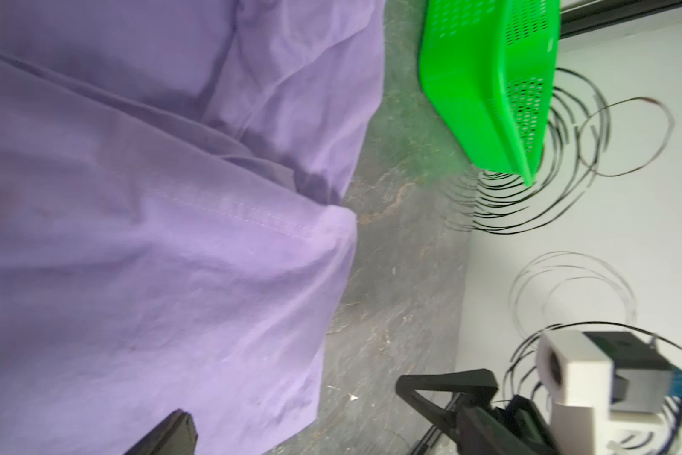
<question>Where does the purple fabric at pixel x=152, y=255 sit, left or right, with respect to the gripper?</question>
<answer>Left</answer>
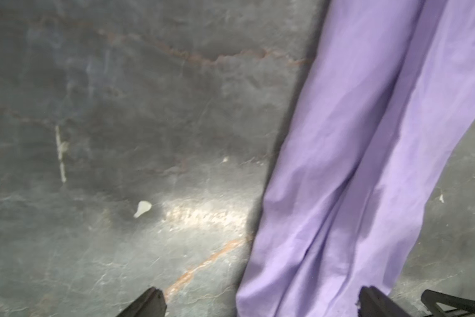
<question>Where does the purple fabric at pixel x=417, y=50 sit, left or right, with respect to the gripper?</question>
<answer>Right</answer>
